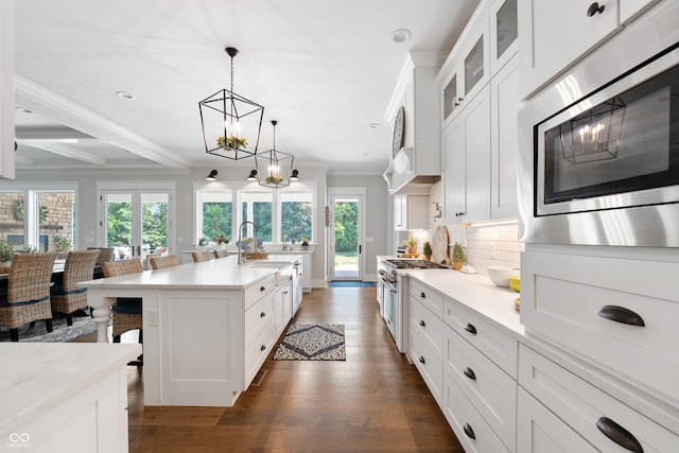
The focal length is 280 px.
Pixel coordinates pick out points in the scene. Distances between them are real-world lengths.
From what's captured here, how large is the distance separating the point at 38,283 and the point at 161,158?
3.27 m

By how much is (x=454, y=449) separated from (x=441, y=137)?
94.0 inches

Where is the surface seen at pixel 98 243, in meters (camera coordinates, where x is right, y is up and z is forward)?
(-5.74, -0.40, 6.62)

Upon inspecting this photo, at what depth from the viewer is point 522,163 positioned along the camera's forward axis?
1.01 m

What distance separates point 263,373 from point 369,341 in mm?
1242

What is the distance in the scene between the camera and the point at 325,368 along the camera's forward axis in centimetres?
251

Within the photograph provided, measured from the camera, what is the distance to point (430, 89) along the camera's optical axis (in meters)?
2.69

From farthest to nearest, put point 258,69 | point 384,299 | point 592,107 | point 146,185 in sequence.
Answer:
point 146,185 → point 384,299 → point 258,69 → point 592,107

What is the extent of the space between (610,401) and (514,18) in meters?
1.88

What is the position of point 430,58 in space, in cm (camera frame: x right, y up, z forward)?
(85, 158, 262)

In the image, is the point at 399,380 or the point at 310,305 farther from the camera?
the point at 310,305

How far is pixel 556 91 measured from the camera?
0.86 m

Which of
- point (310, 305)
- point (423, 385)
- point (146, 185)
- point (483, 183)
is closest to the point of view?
point (483, 183)

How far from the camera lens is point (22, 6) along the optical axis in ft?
6.67

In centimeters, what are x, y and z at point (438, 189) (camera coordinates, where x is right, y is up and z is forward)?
(122, 46, 342)

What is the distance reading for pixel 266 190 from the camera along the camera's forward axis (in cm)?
664

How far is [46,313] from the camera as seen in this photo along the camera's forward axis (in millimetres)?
3268

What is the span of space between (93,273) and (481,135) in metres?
5.23

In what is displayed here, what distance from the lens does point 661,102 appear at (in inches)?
23.1

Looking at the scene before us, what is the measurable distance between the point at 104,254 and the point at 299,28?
5.42 m

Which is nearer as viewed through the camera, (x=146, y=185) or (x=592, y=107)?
(x=592, y=107)

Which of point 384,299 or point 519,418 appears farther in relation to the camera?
point 384,299

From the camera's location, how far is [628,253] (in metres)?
0.65
